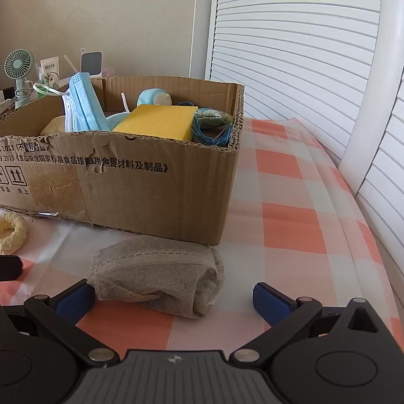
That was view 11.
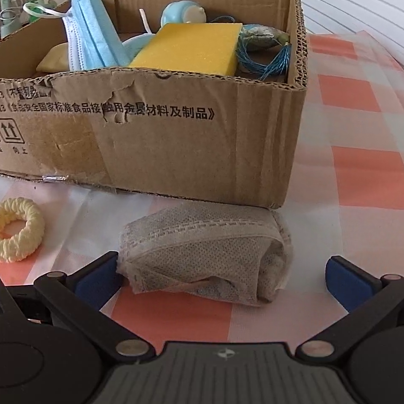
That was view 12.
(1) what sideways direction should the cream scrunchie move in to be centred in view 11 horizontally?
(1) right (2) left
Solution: 1
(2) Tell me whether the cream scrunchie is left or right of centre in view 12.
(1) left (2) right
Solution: 1
